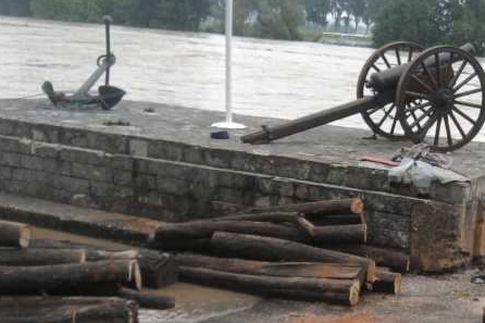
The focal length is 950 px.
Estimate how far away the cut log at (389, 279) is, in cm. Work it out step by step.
Endpoints: (374, 278), (401, 284)
Physical size ≈ 24.4 cm
Size in pixels = √((401 - 374)² + (284 - 278)²) = 28 px
Depth = focal length × physical size / size in pixels = 950 × 24.4 / 28 = 827.9 cm
